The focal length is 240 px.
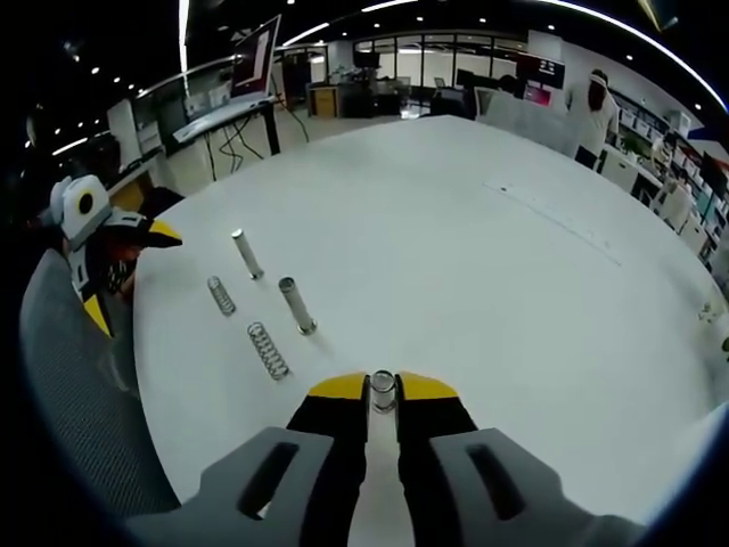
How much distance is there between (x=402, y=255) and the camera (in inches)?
10.15

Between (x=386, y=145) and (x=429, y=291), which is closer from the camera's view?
(x=429, y=291)

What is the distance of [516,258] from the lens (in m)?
0.250

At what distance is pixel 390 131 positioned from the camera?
0.635 metres

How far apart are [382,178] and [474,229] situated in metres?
0.190

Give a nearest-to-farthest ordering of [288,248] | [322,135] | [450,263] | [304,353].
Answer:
[304,353] < [450,263] < [288,248] < [322,135]

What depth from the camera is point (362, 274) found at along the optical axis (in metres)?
0.241

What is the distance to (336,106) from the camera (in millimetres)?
3710

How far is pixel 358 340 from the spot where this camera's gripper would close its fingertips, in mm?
66

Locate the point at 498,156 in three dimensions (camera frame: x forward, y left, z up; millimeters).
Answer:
(513, -324, 293)

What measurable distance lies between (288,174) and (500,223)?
1.282 ft

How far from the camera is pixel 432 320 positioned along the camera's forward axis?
19.9cm

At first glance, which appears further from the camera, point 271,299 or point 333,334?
point 271,299

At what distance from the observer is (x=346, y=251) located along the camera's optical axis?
0.266 metres

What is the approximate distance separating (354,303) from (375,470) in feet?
0.464

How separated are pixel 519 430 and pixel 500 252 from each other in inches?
7.80

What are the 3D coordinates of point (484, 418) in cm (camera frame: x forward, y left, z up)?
(13.6, -8.0, -10.7)

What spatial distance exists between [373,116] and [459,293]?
450.5 centimetres

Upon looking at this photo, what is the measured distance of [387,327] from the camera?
19.6cm

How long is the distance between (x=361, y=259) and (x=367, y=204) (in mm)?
115

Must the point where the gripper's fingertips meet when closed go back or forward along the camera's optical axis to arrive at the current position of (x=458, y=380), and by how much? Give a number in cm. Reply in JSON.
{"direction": "forward", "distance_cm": 3.4}

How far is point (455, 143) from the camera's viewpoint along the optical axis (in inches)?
22.22

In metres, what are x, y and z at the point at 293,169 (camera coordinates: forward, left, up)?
(0.452, 0.165, 0.210)

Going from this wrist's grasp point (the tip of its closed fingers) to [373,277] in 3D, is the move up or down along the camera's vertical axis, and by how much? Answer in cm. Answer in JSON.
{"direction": "up", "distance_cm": 5.5}

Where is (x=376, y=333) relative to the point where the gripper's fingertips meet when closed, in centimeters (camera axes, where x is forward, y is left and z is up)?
(6.8, 0.1, 1.0)

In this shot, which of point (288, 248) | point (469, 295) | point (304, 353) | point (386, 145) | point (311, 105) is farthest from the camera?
point (311, 105)

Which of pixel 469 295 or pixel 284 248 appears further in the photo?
pixel 284 248
